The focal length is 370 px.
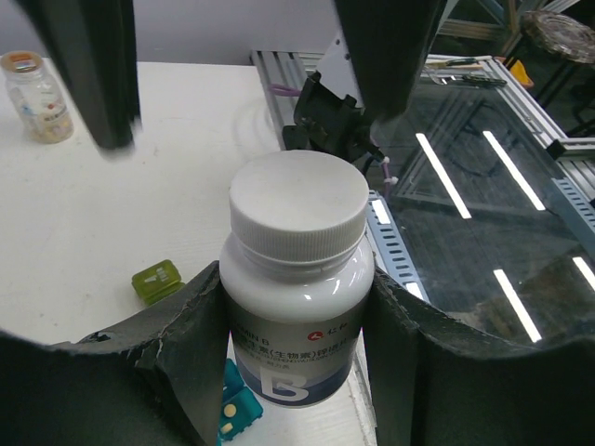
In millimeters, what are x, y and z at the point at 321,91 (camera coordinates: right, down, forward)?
(24, -139, 373)

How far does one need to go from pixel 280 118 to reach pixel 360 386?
0.392 metres

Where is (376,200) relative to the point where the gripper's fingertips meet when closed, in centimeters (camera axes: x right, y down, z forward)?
(10.9, -5.5, 35.5)

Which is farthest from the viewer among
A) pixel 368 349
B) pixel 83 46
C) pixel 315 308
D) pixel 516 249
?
pixel 516 249

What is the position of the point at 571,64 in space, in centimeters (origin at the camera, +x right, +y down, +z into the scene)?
(125.4, -74.4, 165.4)

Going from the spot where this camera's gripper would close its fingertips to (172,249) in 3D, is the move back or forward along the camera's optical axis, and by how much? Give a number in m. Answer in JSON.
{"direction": "forward", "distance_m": 0.248}

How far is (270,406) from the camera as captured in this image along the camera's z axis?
0.327m

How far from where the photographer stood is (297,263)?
0.308 feet

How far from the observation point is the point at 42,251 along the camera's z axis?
36.6 centimetres

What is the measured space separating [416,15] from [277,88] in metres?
0.526

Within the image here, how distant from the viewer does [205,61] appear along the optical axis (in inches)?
25.51

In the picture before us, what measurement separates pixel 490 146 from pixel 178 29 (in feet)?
1.855

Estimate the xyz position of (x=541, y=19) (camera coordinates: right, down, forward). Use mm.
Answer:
(1054, -895, 1560)

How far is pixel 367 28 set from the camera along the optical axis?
117 millimetres

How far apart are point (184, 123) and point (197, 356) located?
47.4 centimetres

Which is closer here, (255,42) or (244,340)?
(244,340)

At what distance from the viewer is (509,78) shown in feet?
2.602

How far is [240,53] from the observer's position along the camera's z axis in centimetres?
65.5

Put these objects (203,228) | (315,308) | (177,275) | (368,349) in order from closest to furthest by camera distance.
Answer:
(315,308) < (368,349) < (177,275) < (203,228)

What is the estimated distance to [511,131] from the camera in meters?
0.676

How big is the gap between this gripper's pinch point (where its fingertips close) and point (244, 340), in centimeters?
3.9

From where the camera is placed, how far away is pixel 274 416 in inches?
12.71

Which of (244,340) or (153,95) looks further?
(153,95)

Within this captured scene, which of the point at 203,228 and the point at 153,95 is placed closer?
the point at 203,228

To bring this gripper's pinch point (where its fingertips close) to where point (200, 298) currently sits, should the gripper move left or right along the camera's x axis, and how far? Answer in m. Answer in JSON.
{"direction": "left", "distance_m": 0.027}

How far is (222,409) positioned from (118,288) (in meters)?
0.157
